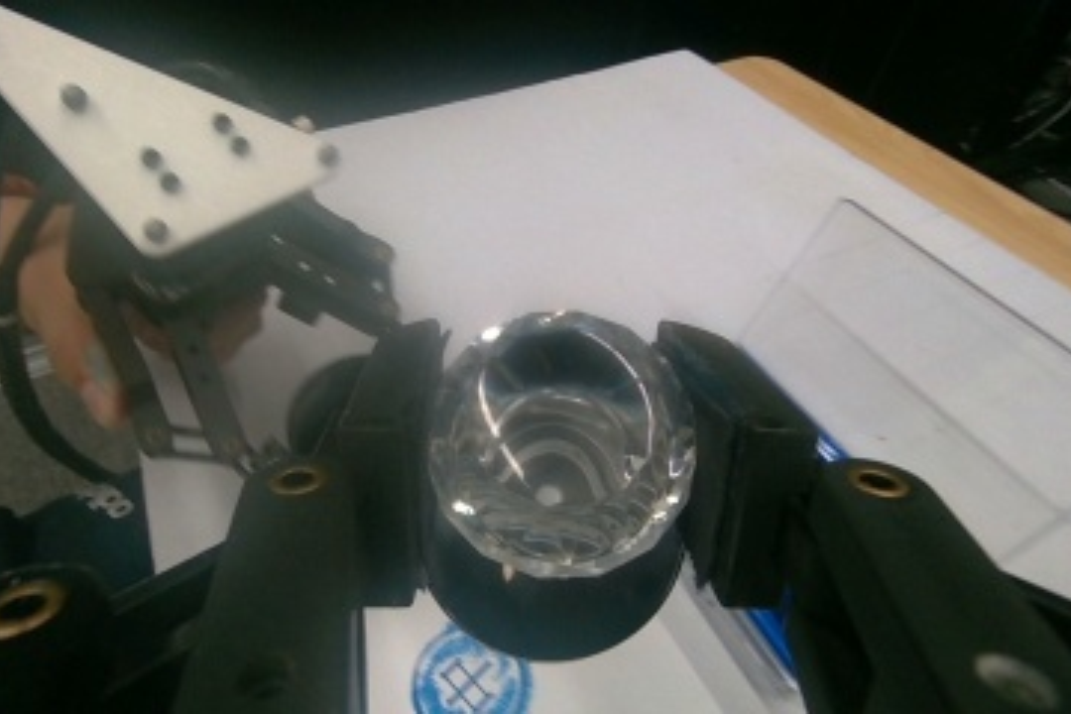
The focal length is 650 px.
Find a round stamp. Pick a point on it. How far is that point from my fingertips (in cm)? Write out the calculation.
Where the fingertips would meet: pixel (546, 394), depth ≈ 11.2 cm
Round stamp: pixel (471, 679), depth ≈ 23.0 cm
Forward = object depth - fingertip depth = 23.0 - 11.2 = 11.8 cm
Right of the fingertips ≈ -1.7 cm
Down from the fingertips ≈ 10.9 cm
Total distance = √(forward² + right² + down²) = √(11.8² + (-1.7)² + 10.9²) = 16.2 cm
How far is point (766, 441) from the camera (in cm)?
7.4
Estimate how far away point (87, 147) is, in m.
0.159
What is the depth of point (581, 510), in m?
0.082
